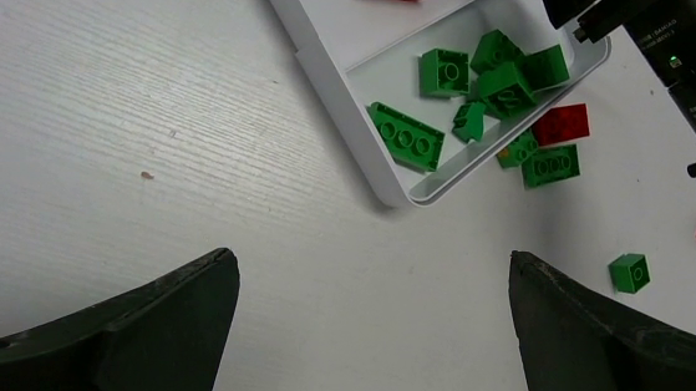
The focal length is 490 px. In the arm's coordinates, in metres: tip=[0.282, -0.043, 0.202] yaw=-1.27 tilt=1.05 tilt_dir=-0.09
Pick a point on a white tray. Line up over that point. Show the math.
White tray: pixel (361, 45)
Going straight down, the gripper lands at: (216, 243)
Offset right in the picture: about 0.097 m
Offset up in the picture: about 0.143 m
Picture right, in the arm's axes = (cos(yaw), sin(yaw)) = (cos(-1.27), sin(-1.27)) = (0.296, -0.955)
Picture up, in the arm's axes = (-sin(yaw), cos(yaw)) = (0.955, 0.296)
Move = offset right * picture right + offset up * picture up = 0.097 * (0.296, -0.955) + 0.143 * (0.955, 0.296) = (0.165, -0.050) m
Target = tip + move = (0.282, -0.043) + (0.165, -0.050) = (0.447, -0.093) m
Distance to move = sqrt(0.165^2 + (-0.050)^2) = 0.172 m
Lined up before the move (within 0.02 m)? 0.172 >= 0.02, so no
